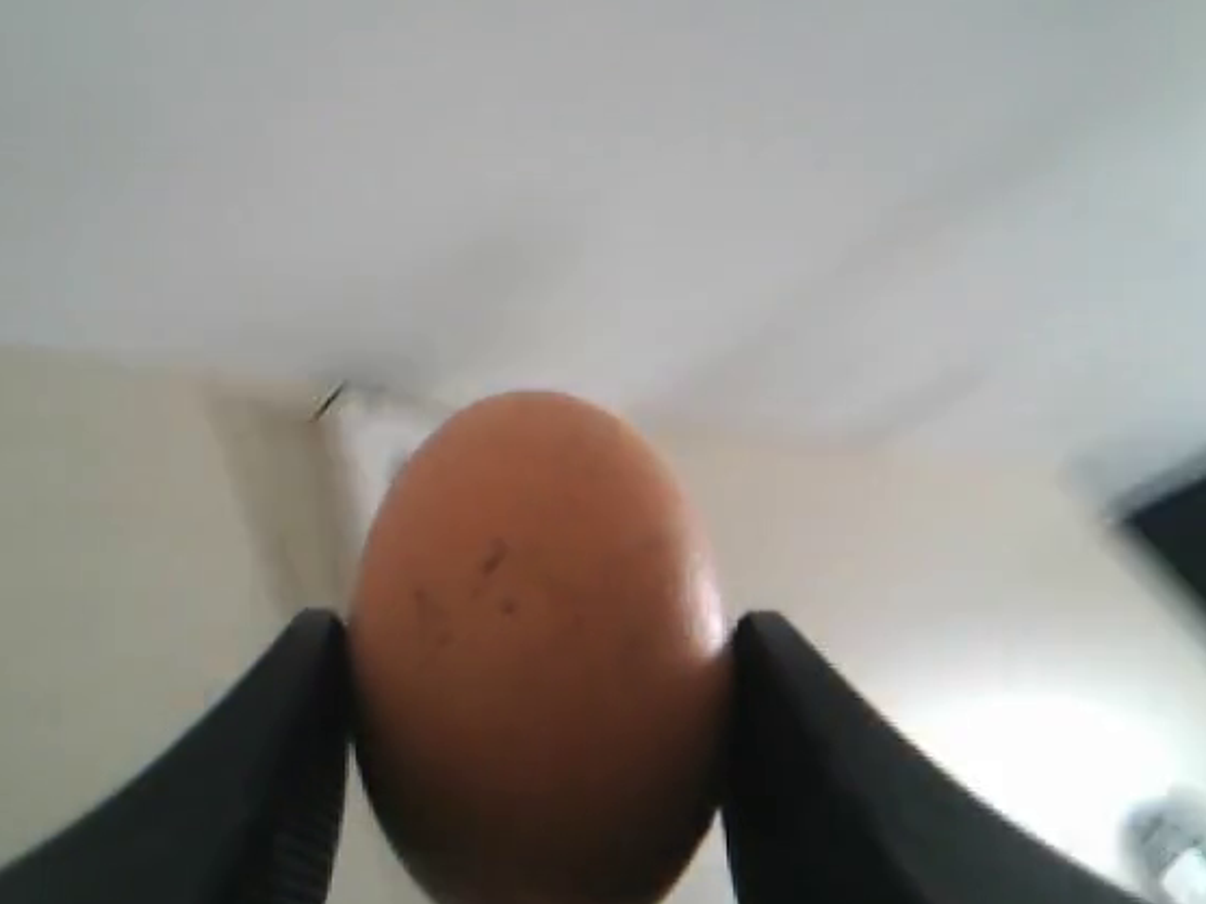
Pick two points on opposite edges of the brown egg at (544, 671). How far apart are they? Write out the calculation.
True size ≈ 3.6 cm
Endpoints: (356, 682), (728, 662)
Apparent size = sqrt((728 - 356)^2 + (682 - 662)^2) = 373 px
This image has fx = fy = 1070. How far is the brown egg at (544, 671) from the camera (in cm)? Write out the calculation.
Depth = focal length * true size / apparent size = 1070 * 3.6 / 373 = 10.3 cm
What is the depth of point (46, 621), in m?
0.426
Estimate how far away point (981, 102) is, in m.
0.585
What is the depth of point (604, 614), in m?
0.098
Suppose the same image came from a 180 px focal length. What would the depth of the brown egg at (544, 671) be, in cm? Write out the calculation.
Depth = focal length * true size / apparent size = 180 * 3.6 / 373 = 1.7 cm
